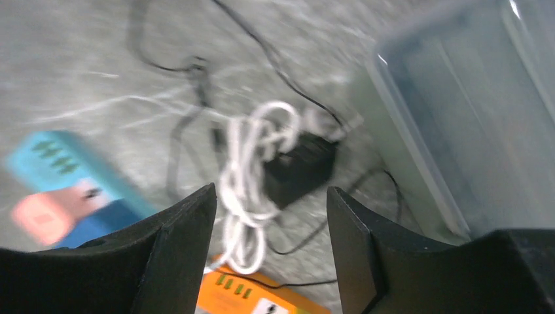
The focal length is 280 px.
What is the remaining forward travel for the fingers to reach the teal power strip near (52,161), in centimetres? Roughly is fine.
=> 9 cm.
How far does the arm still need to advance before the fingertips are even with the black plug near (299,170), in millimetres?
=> 76 mm.
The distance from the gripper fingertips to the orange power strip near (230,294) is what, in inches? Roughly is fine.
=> 8 in.
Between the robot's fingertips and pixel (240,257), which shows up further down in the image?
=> Pixel (240,257).
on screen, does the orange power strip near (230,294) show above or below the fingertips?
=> Below.
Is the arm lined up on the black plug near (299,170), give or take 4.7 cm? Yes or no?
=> No.
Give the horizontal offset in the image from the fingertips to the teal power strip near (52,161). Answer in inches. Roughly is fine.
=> 9 in to the left.
